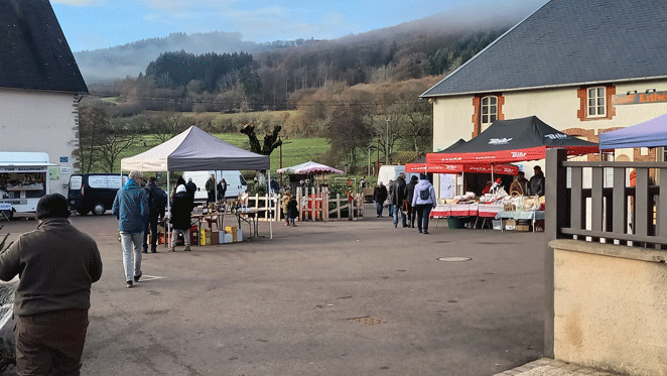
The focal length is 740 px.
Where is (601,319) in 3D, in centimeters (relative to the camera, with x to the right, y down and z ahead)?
(231, 113, 660)

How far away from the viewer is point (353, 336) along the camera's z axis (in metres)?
7.97

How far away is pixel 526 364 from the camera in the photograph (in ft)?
22.9

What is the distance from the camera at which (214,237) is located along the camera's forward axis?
1813cm

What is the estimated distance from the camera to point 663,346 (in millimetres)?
6164

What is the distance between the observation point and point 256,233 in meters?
20.3

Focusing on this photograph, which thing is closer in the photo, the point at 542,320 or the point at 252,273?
the point at 542,320

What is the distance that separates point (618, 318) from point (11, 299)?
17.1ft

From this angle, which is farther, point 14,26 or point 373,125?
point 373,125

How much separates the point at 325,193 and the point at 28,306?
2283 cm

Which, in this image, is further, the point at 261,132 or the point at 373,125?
the point at 261,132

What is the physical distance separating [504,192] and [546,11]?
14297 millimetres

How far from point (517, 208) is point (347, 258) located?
798 cm

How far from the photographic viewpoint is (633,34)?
2959 centimetres

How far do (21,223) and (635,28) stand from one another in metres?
24.7

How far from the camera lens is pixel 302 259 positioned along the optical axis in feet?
48.3

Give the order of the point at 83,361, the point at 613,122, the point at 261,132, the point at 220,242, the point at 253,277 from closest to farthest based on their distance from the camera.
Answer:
the point at 83,361 < the point at 253,277 < the point at 220,242 < the point at 613,122 < the point at 261,132

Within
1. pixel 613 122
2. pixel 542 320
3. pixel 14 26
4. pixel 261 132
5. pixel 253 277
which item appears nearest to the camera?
pixel 542 320

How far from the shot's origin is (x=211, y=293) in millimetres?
10676

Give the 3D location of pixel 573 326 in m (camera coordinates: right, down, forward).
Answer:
(2.15, 1.24, 6.82)

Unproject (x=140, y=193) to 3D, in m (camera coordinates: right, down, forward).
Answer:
(-3.11, 0.08, 11.71)

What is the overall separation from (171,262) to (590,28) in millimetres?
23089

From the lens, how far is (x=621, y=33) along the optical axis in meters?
30.0
